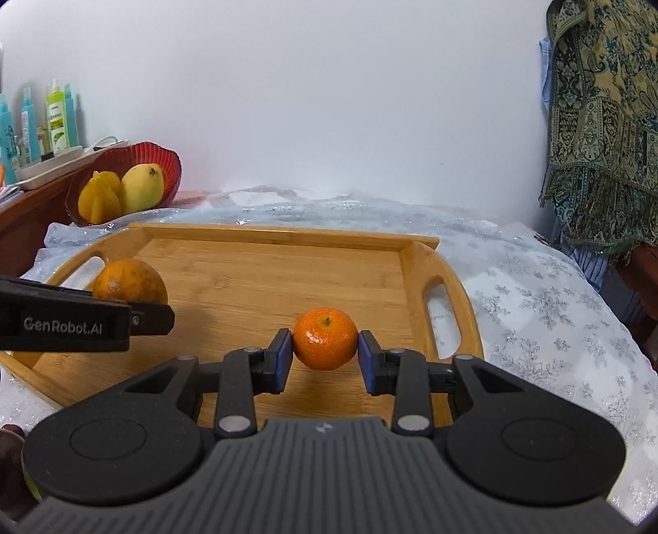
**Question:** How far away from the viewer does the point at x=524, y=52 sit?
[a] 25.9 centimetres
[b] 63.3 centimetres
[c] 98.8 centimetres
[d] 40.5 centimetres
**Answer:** [d] 40.5 centimetres

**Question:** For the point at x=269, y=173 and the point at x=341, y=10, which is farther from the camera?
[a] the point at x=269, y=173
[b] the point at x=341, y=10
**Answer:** [a] the point at x=269, y=173

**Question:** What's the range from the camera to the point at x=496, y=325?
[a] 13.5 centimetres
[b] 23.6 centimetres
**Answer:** [b] 23.6 centimetres

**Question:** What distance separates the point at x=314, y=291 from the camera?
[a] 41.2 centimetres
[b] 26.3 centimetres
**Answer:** [b] 26.3 centimetres

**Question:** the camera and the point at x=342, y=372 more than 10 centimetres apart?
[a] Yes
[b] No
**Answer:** [a] Yes

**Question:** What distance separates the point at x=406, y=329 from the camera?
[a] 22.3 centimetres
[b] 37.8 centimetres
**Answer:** [a] 22.3 centimetres

